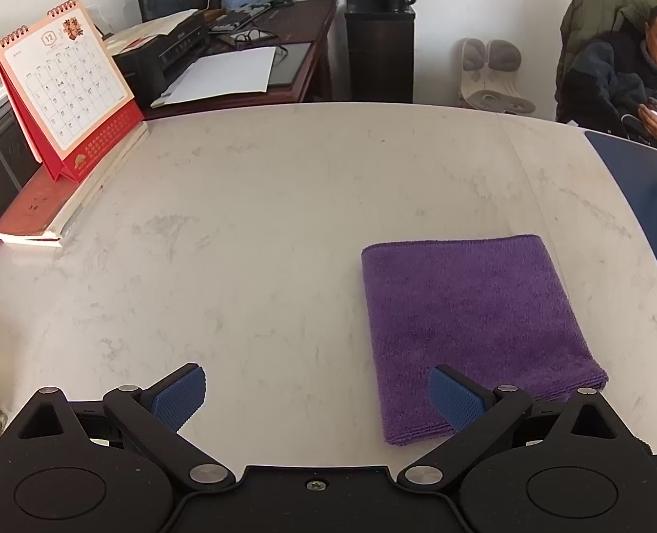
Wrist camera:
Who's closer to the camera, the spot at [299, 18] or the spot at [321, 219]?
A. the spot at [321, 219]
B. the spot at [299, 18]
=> A
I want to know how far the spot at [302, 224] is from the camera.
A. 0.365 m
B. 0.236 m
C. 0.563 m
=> A
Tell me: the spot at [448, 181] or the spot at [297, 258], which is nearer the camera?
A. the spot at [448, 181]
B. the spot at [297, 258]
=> B
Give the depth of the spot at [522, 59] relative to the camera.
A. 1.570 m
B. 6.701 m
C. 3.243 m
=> A
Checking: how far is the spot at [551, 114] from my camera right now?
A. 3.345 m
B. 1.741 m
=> B
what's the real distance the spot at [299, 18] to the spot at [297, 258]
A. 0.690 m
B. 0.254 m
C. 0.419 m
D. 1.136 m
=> D
